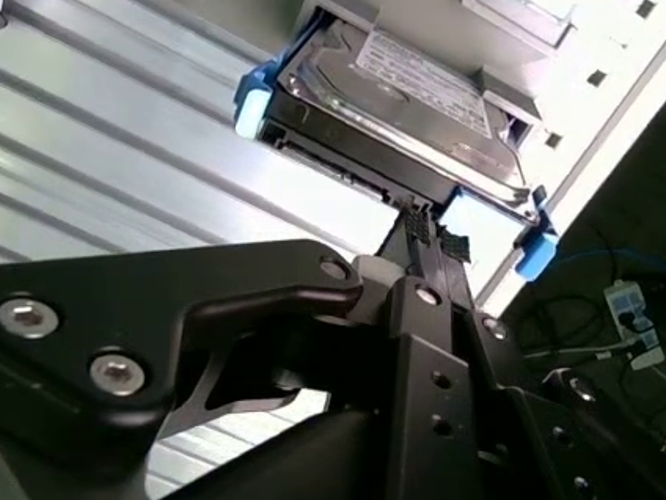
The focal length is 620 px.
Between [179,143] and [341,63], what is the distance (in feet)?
0.578

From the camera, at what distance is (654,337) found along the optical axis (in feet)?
4.279

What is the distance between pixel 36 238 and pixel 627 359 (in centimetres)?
131.3

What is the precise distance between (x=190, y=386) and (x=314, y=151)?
0.126 metres

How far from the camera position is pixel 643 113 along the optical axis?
33.7cm

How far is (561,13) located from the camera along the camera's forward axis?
0.301 m

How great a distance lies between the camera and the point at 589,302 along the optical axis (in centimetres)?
132.1

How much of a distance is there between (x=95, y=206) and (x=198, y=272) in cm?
34.4

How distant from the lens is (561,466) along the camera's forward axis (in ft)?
0.268

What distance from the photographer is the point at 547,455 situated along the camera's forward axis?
0.083m

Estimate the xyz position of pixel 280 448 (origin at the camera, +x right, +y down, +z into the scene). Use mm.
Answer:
(-7, 25, 77)

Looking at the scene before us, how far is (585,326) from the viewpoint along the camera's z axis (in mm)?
1350

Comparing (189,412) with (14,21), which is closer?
(189,412)

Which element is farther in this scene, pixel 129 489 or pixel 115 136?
pixel 115 136

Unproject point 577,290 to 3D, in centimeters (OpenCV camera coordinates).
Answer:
(53.4, 8.7, 131.2)

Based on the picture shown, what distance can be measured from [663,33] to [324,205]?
0.210m

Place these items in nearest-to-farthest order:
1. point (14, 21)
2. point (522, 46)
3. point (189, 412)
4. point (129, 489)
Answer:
point (129, 489)
point (189, 412)
point (522, 46)
point (14, 21)

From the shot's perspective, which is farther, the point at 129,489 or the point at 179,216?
the point at 179,216

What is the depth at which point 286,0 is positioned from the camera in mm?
331

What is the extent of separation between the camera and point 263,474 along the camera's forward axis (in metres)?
0.072

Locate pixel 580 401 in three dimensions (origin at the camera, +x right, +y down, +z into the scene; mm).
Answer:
(46, 28, 109)

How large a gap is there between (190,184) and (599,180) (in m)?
0.247

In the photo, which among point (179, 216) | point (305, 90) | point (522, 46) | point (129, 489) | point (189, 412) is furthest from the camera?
point (179, 216)
